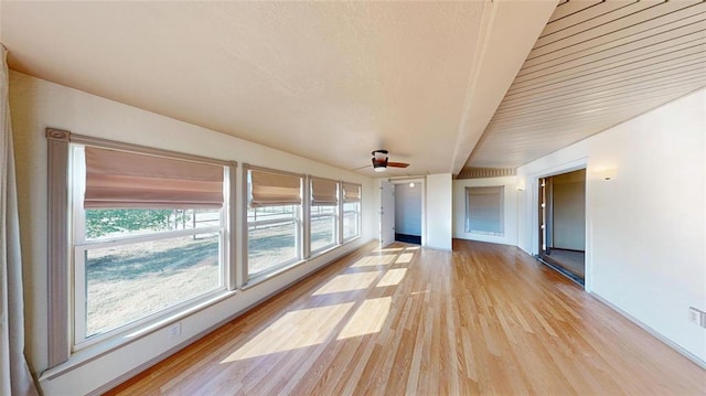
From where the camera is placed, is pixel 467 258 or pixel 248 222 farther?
pixel 467 258

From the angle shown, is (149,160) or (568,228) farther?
(568,228)

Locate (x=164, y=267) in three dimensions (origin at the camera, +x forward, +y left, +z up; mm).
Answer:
(2068, 1798, -664)

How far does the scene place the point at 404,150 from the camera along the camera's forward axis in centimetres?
339

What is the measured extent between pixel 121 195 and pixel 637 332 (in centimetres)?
509

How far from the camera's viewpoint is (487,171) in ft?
22.1

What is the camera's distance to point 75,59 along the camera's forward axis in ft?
3.92

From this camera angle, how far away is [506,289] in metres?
3.39

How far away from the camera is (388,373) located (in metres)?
1.79

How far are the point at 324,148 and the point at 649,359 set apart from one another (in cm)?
397

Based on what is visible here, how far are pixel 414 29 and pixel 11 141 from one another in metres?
2.26

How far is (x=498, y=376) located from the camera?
5.74ft

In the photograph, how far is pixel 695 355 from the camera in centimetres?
187

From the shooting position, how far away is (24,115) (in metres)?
1.35

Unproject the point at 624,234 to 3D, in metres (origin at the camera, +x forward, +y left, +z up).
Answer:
(2.60, -3.27, -0.44)

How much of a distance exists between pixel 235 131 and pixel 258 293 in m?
2.08

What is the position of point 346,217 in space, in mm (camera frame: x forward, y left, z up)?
(5664, 159, -520)

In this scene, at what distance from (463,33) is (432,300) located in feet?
10.00

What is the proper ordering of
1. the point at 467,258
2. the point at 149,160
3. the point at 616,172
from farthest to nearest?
1. the point at 467,258
2. the point at 616,172
3. the point at 149,160

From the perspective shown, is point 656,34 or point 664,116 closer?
point 656,34

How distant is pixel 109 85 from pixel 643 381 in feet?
14.9

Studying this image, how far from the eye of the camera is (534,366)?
1.85 m

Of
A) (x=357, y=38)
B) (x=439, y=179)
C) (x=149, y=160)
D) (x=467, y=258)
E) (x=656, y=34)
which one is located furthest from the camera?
(x=439, y=179)
